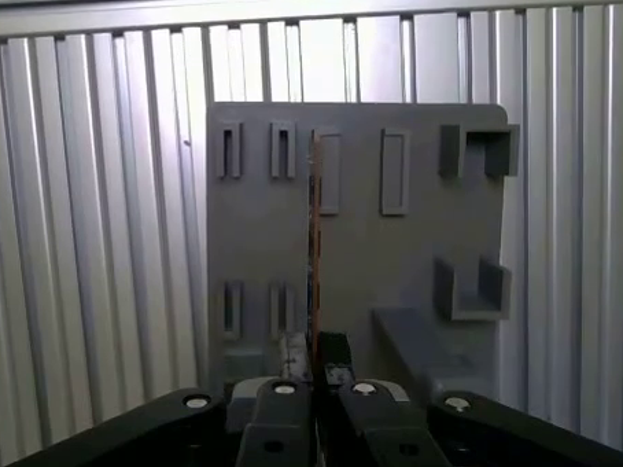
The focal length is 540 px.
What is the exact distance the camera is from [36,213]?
0.365 metres

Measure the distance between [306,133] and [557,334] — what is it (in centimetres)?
23.7

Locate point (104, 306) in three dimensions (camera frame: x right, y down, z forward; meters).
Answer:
(-0.148, 0.052, 0.380)

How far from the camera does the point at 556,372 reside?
42.0 centimetres

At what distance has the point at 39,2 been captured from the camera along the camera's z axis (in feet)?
1.123

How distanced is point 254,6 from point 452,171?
0.171 meters

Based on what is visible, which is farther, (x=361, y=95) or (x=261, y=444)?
(x=361, y=95)

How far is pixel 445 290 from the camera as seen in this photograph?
373mm

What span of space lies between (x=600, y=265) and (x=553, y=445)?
14.15 inches

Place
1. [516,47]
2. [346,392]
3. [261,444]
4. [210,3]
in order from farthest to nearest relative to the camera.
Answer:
[516,47], [210,3], [346,392], [261,444]

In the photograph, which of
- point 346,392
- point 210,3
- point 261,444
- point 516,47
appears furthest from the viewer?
point 516,47

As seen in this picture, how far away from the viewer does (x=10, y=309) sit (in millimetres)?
374

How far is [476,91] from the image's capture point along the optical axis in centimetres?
38.0

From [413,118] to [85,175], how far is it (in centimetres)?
22.9

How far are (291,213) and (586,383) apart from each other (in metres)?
0.256

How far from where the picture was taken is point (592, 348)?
1.376 feet

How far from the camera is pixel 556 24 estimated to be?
0.377 m

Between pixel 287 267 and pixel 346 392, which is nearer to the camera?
pixel 346 392

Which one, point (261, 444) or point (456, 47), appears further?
point (456, 47)

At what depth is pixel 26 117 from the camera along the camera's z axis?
1.159 ft

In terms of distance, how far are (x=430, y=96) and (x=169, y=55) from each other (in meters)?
0.181

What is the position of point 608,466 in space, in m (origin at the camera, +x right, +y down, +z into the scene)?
(0.044, 0.035, 0.086)

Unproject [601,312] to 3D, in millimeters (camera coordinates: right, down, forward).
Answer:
(212, 57, 415)
